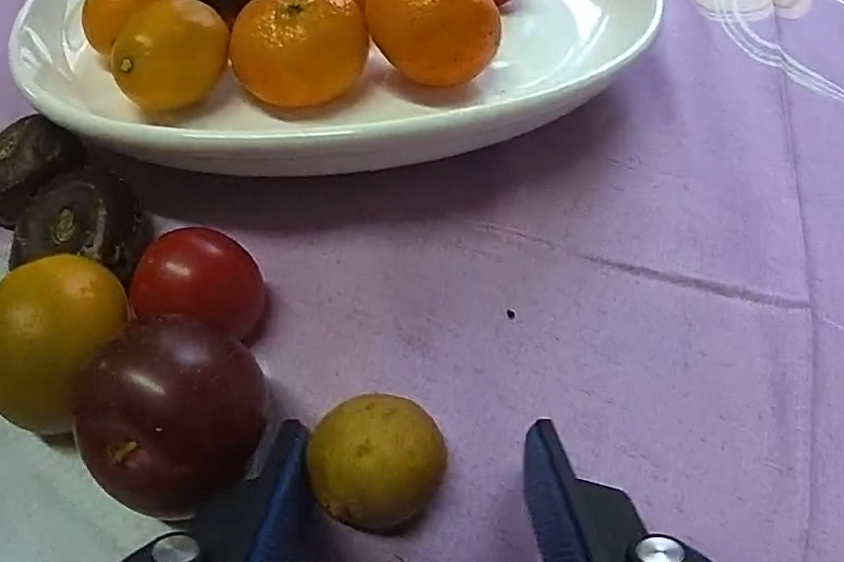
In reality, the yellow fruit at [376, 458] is 2.6 cm wide.
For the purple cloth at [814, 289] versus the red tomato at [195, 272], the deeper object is the purple cloth.
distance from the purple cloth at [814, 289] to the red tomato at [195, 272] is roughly 16.9 cm
